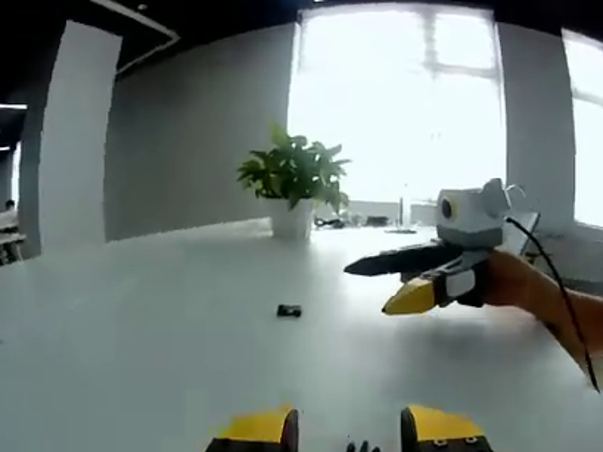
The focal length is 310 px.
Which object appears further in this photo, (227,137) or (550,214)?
(227,137)

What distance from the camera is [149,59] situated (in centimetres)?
298.9

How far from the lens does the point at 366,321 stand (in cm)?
32.6

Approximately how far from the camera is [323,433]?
0.497 ft

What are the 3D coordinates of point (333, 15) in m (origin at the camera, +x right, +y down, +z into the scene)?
(0.225, -1.958, 2.394)

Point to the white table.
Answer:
(75,382)

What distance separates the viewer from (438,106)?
216.5cm

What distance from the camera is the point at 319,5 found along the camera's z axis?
7.583 ft

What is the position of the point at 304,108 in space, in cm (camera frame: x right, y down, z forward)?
(0.5, -102.0, 256.8)

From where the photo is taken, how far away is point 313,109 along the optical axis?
2541 mm

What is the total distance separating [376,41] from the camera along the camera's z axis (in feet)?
7.48

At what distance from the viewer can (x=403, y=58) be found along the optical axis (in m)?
2.22

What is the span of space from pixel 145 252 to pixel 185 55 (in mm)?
2989

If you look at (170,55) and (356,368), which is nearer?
(356,368)

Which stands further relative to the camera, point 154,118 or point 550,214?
point 154,118

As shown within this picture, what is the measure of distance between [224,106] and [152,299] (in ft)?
8.78

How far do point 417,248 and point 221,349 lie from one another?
9.75 inches

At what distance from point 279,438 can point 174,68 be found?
3.60 m
